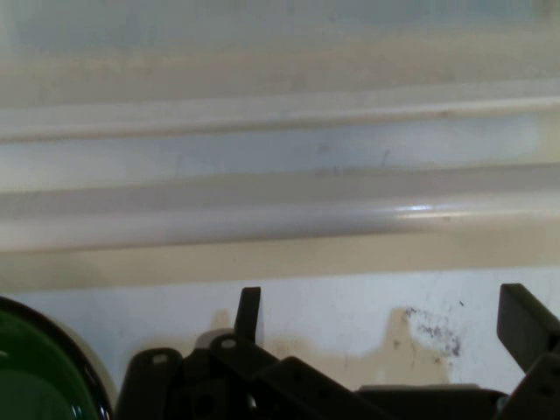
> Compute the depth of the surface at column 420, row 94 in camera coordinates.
Seen from the camera, the surface at column 420, row 94 lies at a depth of 0.152 m.
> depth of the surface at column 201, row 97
In this image, the depth of the surface at column 201, row 97 is roughly 0.158 m.
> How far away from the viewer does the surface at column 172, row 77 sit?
Measured from the camera, the surface at column 172, row 77 is 0.163 m away.
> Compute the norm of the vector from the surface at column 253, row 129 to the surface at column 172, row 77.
The surface at column 253, row 129 and the surface at column 172, row 77 are 0.031 m apart.
